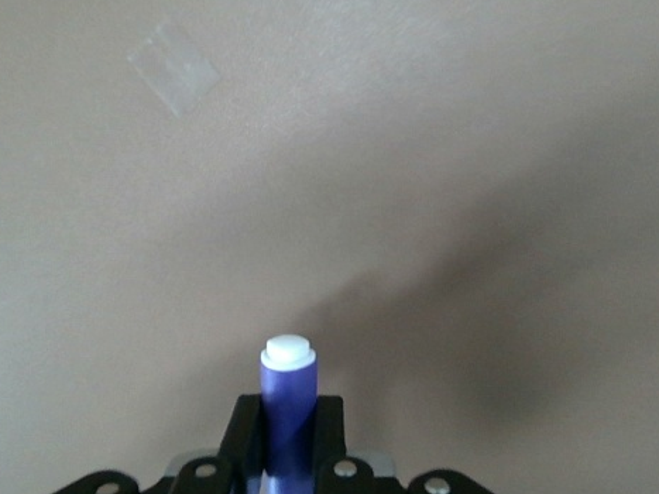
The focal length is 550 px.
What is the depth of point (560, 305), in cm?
21.2
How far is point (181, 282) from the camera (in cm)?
22.3
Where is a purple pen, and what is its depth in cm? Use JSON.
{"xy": [287, 360], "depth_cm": 15.1}
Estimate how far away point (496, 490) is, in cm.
22.9
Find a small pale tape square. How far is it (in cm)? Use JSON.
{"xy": [168, 61], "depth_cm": 20.6}
